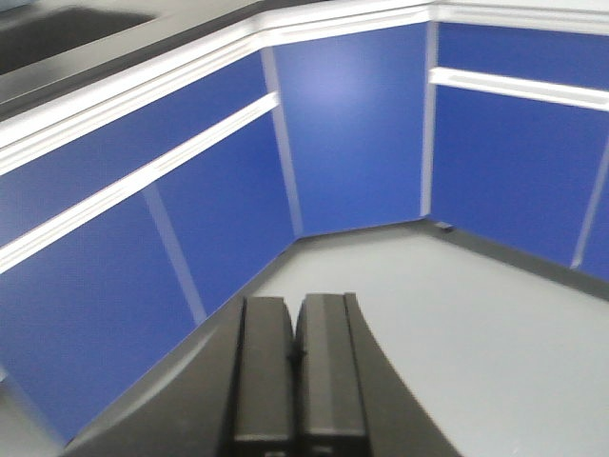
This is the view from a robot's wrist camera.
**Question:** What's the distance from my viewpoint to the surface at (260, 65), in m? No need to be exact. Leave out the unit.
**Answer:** 1.06

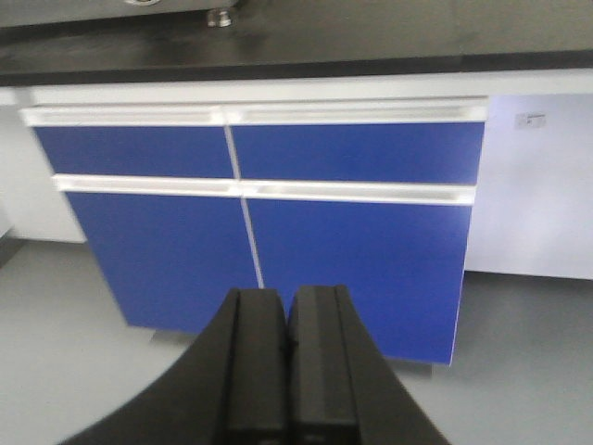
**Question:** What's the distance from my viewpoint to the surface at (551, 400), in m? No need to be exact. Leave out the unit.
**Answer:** 0.98

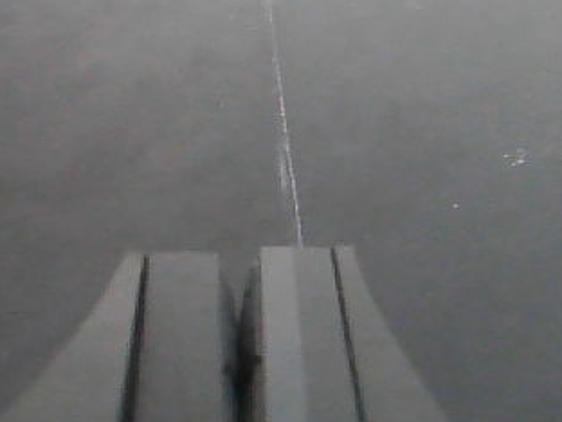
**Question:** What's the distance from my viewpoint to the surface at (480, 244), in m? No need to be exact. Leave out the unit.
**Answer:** 0.30

